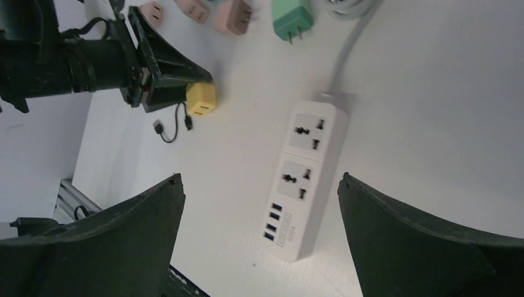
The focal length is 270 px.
Starting at the power strip seen at x=315, y=134 in the picture, which direction, left or right, leads horizontally to the pale pink plug seen at x=191, y=12? left
Suppose the picture is drawn on a screen starting at its bottom row. Which shows up first, the power strip seen at x=315, y=134 or the pale pink plug seen at x=191, y=12? the power strip
Going straight to the power strip seen at x=315, y=134 from the pale pink plug seen at x=191, y=12, does the wrist move toward the image's right or left side? right
